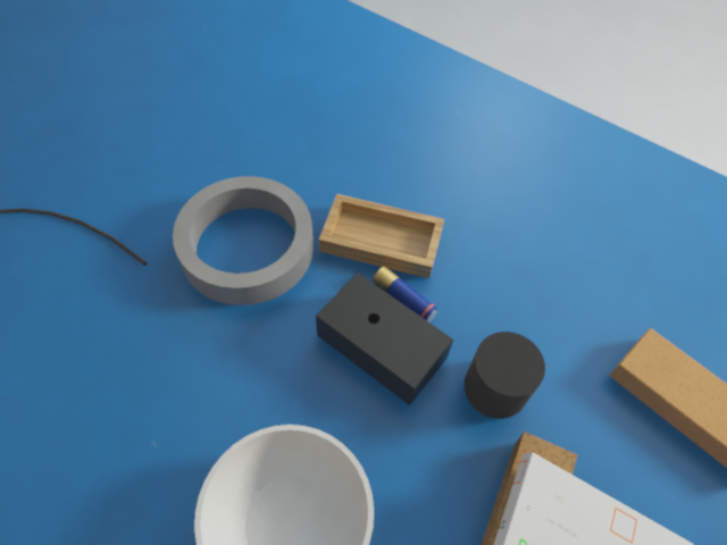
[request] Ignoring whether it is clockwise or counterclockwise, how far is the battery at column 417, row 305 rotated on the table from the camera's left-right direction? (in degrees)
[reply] 43
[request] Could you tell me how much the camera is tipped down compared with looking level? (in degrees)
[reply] 58
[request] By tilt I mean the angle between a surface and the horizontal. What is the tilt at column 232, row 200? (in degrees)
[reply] 90
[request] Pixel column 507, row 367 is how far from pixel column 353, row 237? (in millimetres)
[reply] 155
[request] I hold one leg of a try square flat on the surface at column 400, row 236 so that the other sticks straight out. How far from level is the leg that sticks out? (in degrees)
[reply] 90
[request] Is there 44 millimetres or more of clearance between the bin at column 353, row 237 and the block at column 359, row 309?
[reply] no
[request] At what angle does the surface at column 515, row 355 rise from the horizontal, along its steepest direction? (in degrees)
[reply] 0
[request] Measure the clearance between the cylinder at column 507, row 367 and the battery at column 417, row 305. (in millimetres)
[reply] 42
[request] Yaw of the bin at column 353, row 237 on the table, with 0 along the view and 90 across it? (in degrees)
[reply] 77
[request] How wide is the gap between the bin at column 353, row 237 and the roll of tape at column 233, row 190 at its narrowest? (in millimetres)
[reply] 5
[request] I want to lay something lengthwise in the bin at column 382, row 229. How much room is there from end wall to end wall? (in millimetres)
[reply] 73
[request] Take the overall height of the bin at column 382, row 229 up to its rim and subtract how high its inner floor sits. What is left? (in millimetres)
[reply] 10
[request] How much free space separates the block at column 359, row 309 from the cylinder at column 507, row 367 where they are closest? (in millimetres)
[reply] 16
